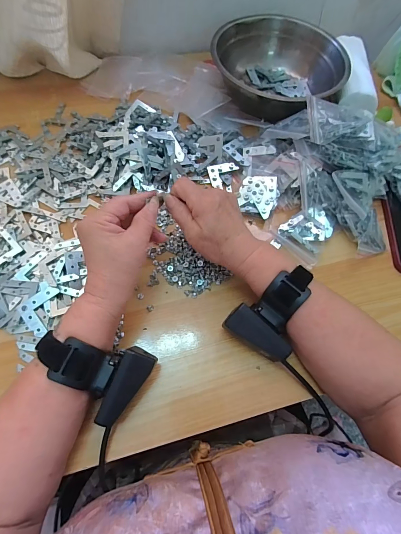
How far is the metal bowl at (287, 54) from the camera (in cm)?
48.9
